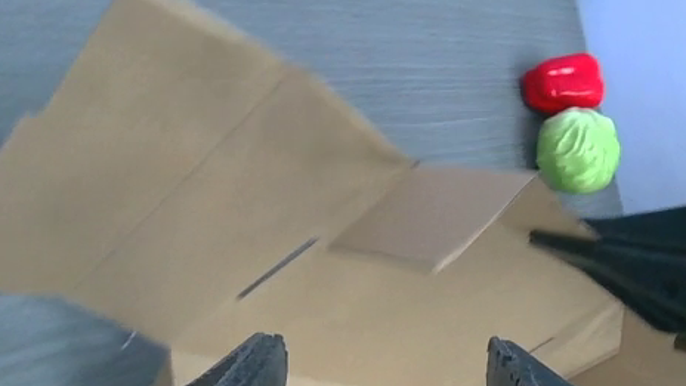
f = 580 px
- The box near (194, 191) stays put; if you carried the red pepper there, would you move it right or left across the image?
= left
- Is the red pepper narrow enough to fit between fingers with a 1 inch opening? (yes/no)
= No.
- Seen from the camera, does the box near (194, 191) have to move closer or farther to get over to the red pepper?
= farther
